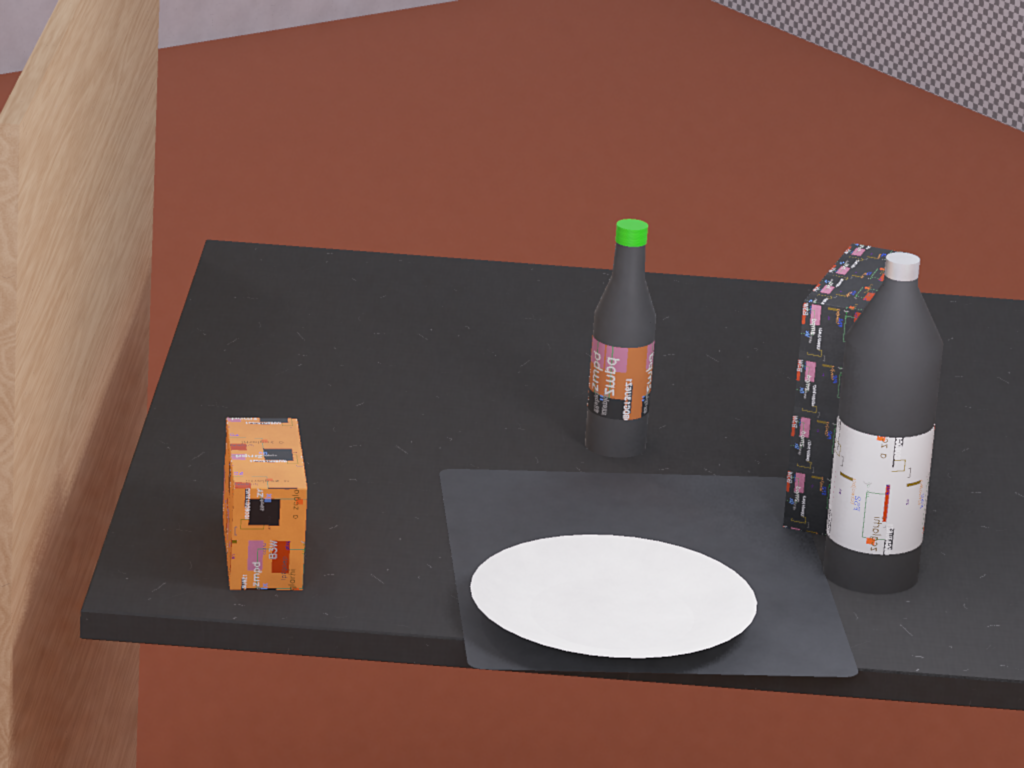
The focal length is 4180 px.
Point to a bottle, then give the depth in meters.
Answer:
[884,438], 3.762 meters

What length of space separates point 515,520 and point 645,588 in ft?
0.611

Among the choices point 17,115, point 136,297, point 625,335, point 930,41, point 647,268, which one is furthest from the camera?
point 930,41

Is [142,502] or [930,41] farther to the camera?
[930,41]

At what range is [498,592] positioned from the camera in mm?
3739

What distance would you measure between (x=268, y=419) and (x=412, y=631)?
0.933ft

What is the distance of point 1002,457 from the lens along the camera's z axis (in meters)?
4.138

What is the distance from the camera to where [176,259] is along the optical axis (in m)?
6.427

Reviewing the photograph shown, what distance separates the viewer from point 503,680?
5144 millimetres

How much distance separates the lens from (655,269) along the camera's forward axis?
651.6cm

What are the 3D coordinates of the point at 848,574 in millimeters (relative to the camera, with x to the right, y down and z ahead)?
(307, 174, 3820)

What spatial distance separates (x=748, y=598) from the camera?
3.742 metres

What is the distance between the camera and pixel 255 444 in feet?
12.463

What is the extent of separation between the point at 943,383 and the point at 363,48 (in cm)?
329.2

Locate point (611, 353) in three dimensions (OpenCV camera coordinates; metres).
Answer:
(0.096, -0.029, 4.040)

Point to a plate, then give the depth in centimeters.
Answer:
[613, 596], 377.0 centimeters

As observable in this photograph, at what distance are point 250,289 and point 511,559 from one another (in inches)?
29.46

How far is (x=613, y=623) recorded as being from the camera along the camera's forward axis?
3718 millimetres

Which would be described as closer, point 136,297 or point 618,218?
point 136,297
